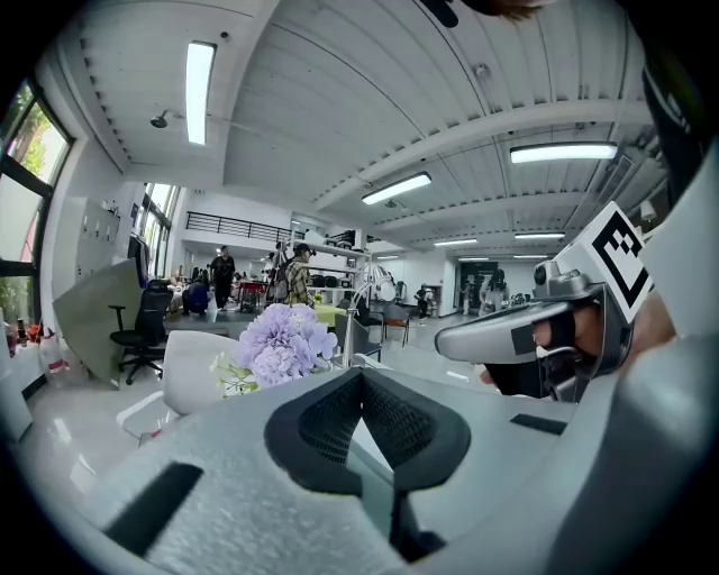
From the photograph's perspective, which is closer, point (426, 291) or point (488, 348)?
point (488, 348)

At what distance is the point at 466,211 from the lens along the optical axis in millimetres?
2944

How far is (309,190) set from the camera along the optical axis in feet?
9.515

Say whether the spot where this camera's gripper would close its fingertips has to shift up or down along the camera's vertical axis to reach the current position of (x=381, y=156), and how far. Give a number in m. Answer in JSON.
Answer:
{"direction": "up", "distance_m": 1.786}

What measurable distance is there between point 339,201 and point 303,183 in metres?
0.866

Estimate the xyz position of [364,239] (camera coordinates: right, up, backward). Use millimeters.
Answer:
(124, 1230, -4423)

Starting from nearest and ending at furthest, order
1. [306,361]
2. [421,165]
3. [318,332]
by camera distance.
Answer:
[306,361], [318,332], [421,165]

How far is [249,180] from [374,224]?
314.8 centimetres

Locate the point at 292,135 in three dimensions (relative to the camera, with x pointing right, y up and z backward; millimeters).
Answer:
(-802, 1802, -1554)

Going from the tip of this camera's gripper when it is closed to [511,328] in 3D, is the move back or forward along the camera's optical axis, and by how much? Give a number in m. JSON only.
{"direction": "back", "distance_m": 0.024}

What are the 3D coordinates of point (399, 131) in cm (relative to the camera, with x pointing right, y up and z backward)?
(44.3, 173.3, -149.6)

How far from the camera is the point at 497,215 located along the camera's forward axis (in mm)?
3052

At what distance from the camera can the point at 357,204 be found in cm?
344.7

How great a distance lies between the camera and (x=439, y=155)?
69.69 inches

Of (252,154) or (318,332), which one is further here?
(252,154)

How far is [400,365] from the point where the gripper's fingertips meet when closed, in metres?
2.746

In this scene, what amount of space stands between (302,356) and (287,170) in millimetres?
3024

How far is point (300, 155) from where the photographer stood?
1940 millimetres

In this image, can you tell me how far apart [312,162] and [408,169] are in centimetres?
139.1

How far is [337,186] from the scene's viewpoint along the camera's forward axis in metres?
2.743

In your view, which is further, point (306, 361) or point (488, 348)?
point (306, 361)

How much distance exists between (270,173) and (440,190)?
114.19 inches

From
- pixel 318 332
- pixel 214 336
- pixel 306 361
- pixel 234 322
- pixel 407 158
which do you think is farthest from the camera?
pixel 234 322

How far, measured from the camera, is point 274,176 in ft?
7.854

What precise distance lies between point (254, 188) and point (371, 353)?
3.362 m

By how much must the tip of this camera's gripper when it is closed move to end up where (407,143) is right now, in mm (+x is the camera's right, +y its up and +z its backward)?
(563, 1780, -1546)

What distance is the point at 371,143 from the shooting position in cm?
171.2
